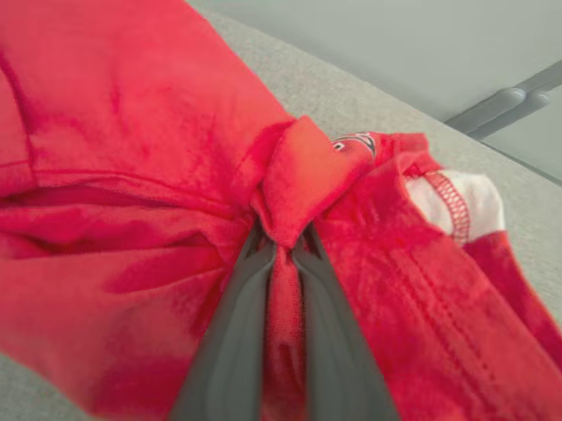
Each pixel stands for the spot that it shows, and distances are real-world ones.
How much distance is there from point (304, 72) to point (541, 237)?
16.1 cm

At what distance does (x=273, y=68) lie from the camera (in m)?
0.13

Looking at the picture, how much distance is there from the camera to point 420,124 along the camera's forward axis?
155 mm

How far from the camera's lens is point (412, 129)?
0.15 metres

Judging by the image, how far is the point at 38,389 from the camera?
88mm

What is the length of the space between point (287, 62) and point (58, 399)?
0.16 metres

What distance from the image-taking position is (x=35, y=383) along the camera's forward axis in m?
0.09

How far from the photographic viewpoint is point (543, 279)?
155 mm

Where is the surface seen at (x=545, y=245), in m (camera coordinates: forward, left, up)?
(0.161, -0.149, -0.020)

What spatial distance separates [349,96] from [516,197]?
0.11m

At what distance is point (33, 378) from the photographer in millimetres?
88

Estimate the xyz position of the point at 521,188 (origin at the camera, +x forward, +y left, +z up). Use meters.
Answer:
(0.165, -0.139, 0.013)

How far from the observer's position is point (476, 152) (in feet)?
0.53

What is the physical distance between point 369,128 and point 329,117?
22mm
